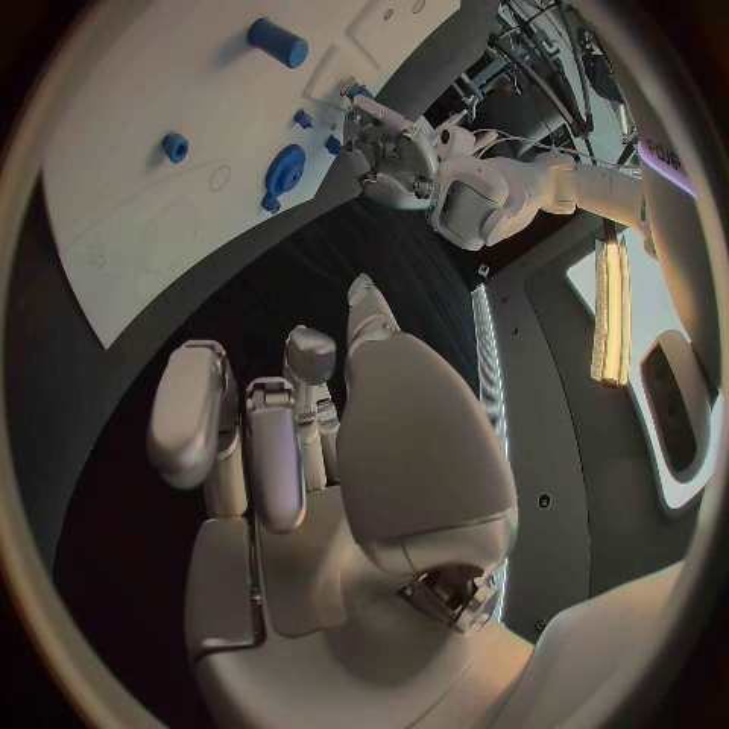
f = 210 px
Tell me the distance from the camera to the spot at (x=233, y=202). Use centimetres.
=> 17.8 cm
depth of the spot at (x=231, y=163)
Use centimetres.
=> 13.4 cm
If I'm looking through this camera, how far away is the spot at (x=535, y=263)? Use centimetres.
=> 196.6 cm
